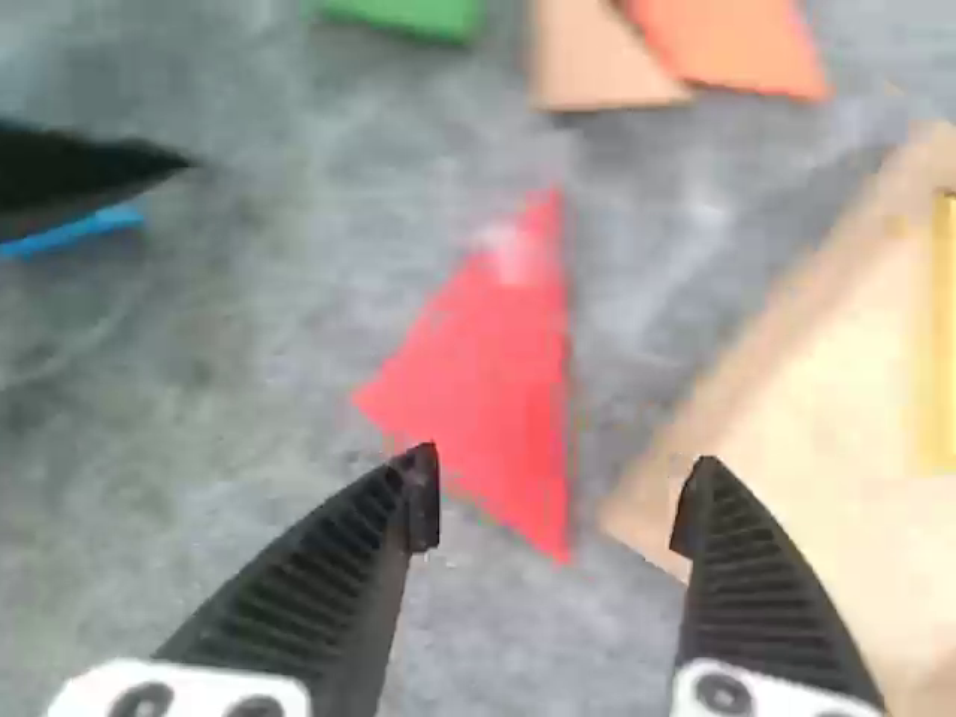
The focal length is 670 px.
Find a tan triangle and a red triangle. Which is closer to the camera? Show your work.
Tan triangle: pixel (592, 60), depth ≈ 14.3 cm
Red triangle: pixel (472, 384), depth ≈ 16.6 cm
Comparison: 14.3 < 16.6
Closer to the camera: tan triangle
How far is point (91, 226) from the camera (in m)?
0.15
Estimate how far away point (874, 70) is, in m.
0.15
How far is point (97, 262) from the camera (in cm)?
15.5
